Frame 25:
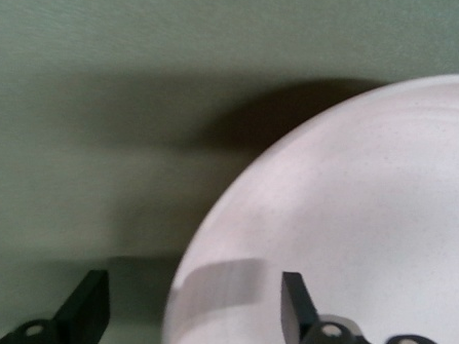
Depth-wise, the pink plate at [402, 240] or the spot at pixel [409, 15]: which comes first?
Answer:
The spot at pixel [409, 15].
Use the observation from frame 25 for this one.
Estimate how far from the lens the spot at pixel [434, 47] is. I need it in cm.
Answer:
15.5 centimeters.
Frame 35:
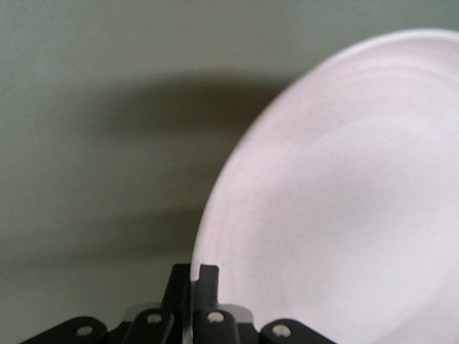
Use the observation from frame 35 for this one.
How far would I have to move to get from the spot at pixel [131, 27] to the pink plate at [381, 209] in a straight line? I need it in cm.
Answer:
15.9 centimeters.
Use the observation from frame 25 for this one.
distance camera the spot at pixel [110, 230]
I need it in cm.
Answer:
15.6 centimeters.
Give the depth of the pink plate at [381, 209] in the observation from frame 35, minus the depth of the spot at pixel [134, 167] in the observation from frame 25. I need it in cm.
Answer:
4.3 centimeters.
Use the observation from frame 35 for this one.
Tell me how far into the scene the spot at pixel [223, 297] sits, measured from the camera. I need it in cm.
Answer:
16.9 centimeters.
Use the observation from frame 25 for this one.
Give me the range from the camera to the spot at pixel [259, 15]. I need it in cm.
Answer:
14.0 centimeters.
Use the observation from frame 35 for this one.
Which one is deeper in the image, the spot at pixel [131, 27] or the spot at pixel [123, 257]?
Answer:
The spot at pixel [123, 257].
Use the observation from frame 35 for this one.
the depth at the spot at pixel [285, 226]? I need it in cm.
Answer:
17.9 centimeters.
